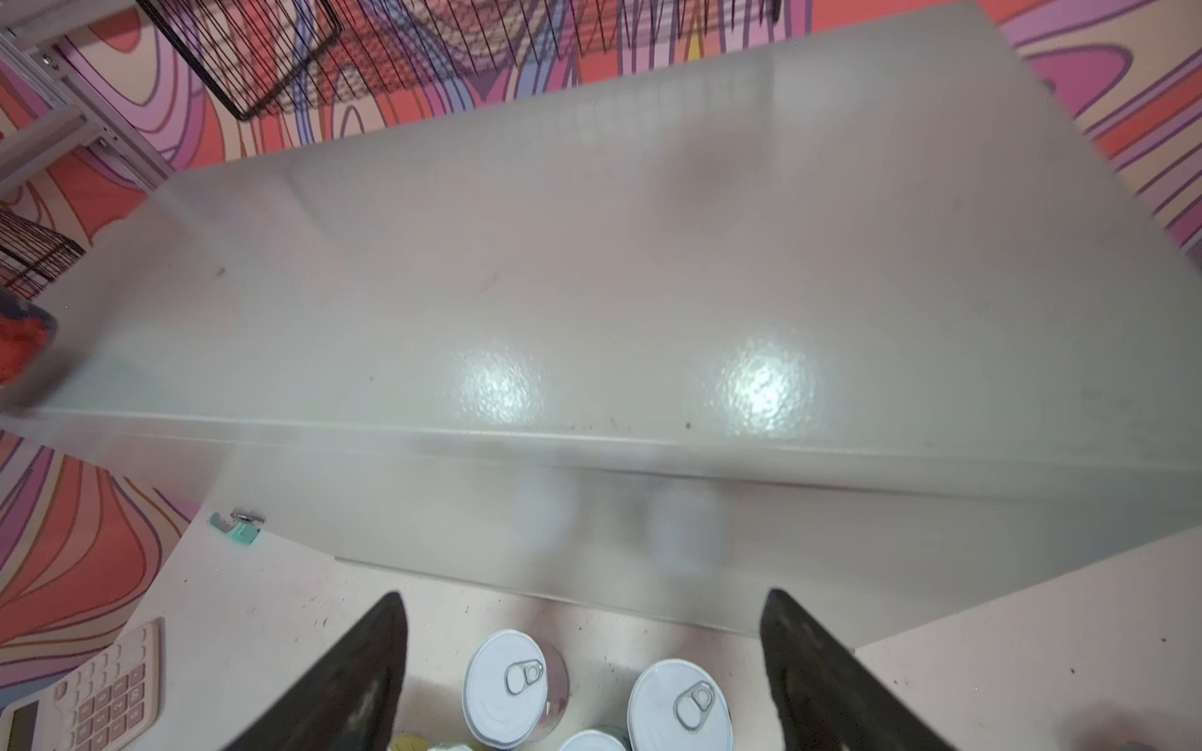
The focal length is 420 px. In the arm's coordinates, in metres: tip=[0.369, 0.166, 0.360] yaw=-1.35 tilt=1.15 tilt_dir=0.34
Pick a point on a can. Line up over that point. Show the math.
Can: pixel (678, 715)
Going straight down, the gripper lands at: (670, 693)
Gap right in the image ≈ 0.004 m
Gap up in the image ≈ -0.012 m
Image right, in the arm's axes = (cos(yaw), sin(yaw)) = (cos(-1.35), sin(-1.35)) = (0.219, -0.976)
Image up, in the arm's axes = (-sin(yaw), cos(yaw)) = (0.976, 0.219)
Move = gap right × image right + gap up × image up = 0.004 × (0.219, -0.976) + (-0.012) × (0.976, 0.219) = (-0.011, -0.007) m
New position = tip + move = (0.369, 0.166) + (-0.011, -0.007) = (0.358, 0.159) m
Length of the move = √((-0.011)² + (-0.007)²) = 0.013 m
Lined up before the move (within 0.02 m)? 0.013 < 0.02, so yes
